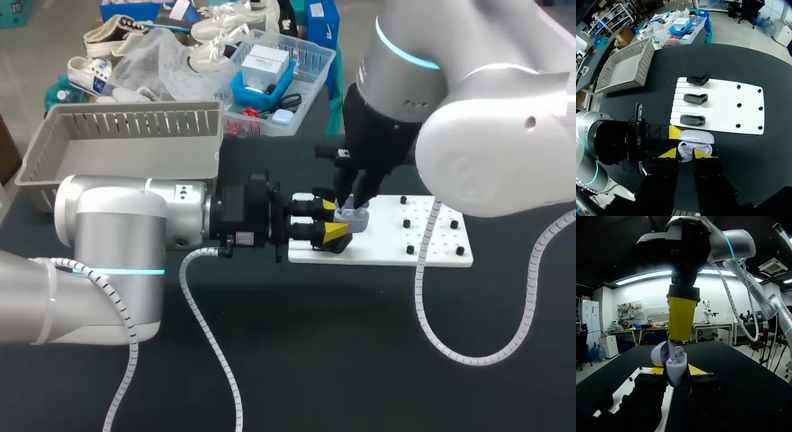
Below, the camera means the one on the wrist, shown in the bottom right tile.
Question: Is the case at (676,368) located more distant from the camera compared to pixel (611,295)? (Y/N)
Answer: N

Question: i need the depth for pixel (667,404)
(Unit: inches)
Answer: ~6.1 in

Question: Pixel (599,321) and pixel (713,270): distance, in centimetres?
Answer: ~431.2 cm

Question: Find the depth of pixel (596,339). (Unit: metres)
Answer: ~2.133 m

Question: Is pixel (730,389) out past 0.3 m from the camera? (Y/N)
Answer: N

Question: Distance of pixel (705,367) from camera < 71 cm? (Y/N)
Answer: Y

